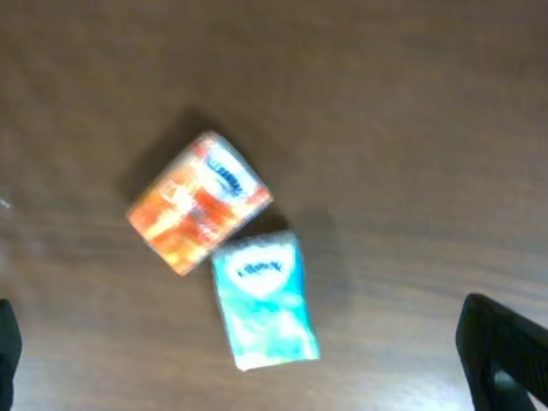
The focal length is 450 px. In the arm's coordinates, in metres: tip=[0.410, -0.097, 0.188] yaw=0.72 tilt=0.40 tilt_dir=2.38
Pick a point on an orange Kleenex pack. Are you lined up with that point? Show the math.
Orange Kleenex pack: at (208, 193)
Spot straight below the gripper: (251, 205)
Gap right in the image: about -0.026 m
Gap up in the image: about 0.007 m
Image right, in the arm's axes = (cos(yaw), sin(yaw)) = (cos(0.72), sin(0.72)) = (0.752, 0.659)
Image up, in the arm's axes = (-sin(yaw), cos(yaw)) = (-0.659, 0.752)
Move = gap right * image right + gap up * image up = -0.026 * (0.752, 0.659) + 0.007 * (-0.659, 0.752) = (-0.024, -0.012) m
Goal = tip + move = (0.410, -0.097) + (-0.024, -0.012) = (0.386, -0.109) m
Distance to move = sqrt((-0.024)^2 + (-0.012)^2) = 0.027 m
Lined up (within 0.02 m)? 0.027 >= 0.02, so no
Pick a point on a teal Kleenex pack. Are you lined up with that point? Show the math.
Teal Kleenex pack: at (257, 264)
Spot straight below the gripper: (251, 205)
Gap right in the image: about 0.004 m
Gap up in the image: about -0.035 m
Image right, in the arm's axes = (cos(yaw), sin(yaw)) = (cos(0.72), sin(0.72)) = (0.752, 0.659)
Image up, in the arm's axes = (-sin(yaw), cos(yaw)) = (-0.659, 0.752)
Move = gap right * image right + gap up * image up = 0.004 * (0.752, 0.659) + (-0.035) * (-0.659, 0.752) = (0.026, -0.024) m
Goal = tip + move = (0.410, -0.097) + (0.026, -0.024) = (0.436, -0.121) m
Distance to move = sqrt(0.026^2 + (-0.024)^2) = 0.035 m
Lined up (within 0.02 m)? 0.035 >= 0.02, so no
